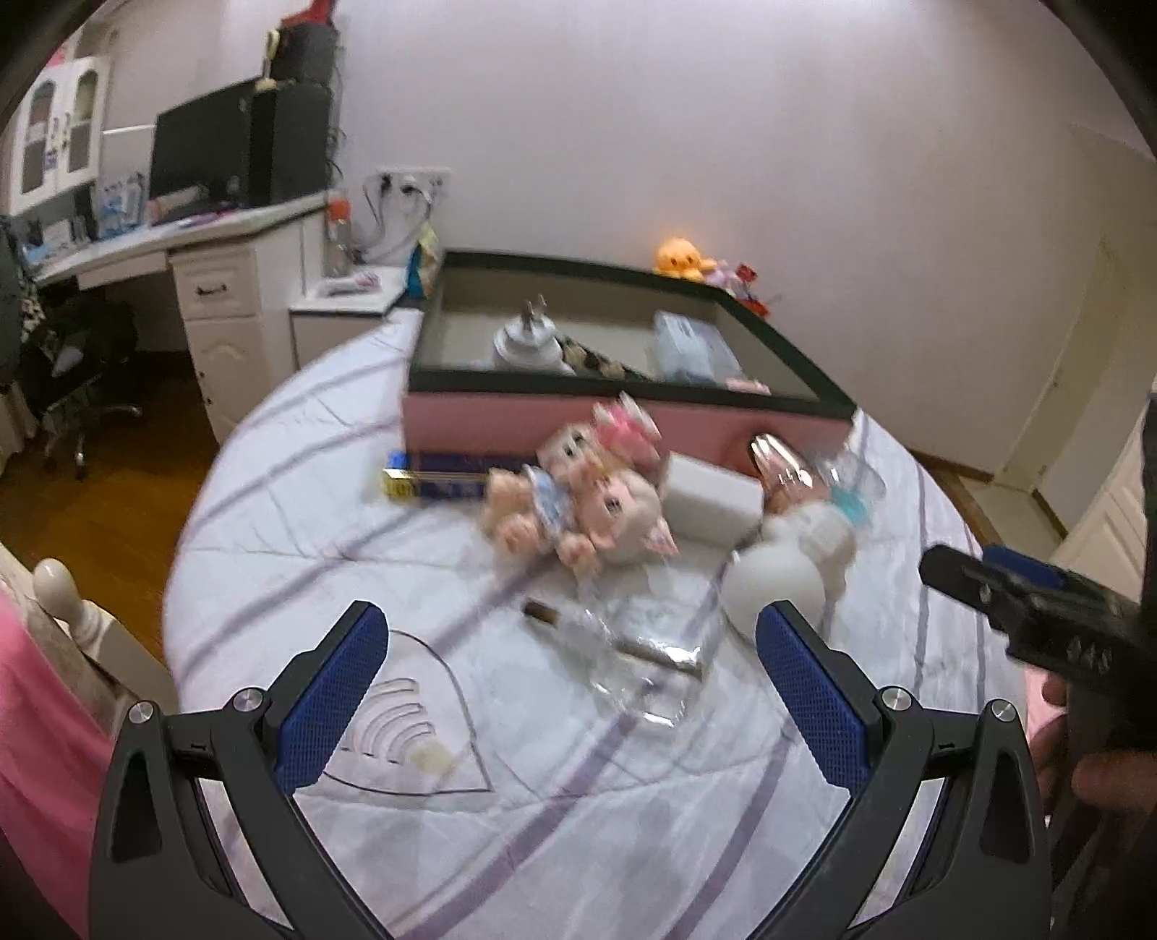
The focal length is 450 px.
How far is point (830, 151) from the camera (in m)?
1.029
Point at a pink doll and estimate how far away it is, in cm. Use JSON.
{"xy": [578, 507], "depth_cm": 18.2}
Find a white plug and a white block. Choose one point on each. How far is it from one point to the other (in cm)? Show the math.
White plug: pixel (527, 340), depth ≈ 23.1 cm
White block: pixel (712, 498), depth ≈ 19.5 cm
Offset across the image ≈ 12.0 cm
Depth offset = 23.1 − 19.5 = 3.6 cm
Straight-line distance = √(offset across the image² + depth offset²) = √(12.0² + 3.6²) = 12.5 cm
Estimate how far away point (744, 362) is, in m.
0.376
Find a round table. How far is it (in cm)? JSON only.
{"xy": [505, 831], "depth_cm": 10.1}
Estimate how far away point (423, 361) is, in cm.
23.3
